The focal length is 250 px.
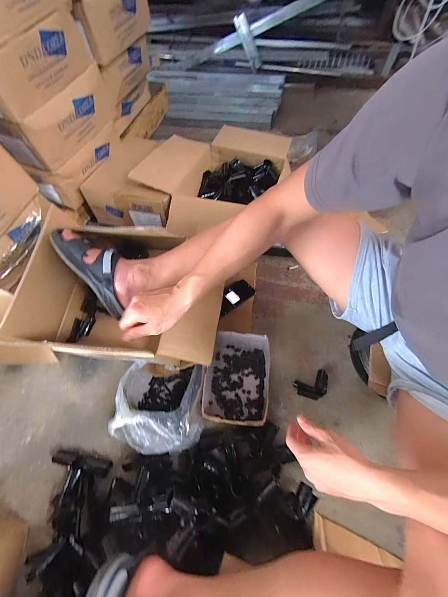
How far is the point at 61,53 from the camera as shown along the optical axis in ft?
2.026

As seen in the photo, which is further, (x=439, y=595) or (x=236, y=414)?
(x=236, y=414)

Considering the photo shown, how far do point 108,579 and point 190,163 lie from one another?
1.028 meters

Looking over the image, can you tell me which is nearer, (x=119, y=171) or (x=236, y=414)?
(x=236, y=414)

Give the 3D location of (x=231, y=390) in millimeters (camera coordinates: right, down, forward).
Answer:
(19, 242, 662)

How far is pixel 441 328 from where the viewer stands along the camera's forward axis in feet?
1.105

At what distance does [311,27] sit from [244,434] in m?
2.433

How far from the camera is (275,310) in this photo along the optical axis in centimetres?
77.8

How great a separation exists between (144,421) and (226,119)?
4.901ft

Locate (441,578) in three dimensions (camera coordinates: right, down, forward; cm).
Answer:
(25.4, 32.6, 29.7)

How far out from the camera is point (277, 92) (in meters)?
1.386

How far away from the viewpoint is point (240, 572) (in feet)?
1.222

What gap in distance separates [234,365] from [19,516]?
0.571m

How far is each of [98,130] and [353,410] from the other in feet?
3.529

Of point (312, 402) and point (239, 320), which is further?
point (239, 320)

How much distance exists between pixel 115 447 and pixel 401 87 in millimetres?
795

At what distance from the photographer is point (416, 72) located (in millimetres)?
218

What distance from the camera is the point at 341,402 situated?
64.0 cm

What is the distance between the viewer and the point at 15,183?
1.946 feet

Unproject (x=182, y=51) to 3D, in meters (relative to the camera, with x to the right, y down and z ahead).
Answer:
(-0.282, -1.678, 1.696)

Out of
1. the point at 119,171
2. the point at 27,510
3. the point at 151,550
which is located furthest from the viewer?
the point at 119,171

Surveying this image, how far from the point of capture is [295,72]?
1490mm

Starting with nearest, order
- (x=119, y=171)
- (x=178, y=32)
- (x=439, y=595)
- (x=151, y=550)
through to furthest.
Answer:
1. (x=439, y=595)
2. (x=151, y=550)
3. (x=119, y=171)
4. (x=178, y=32)
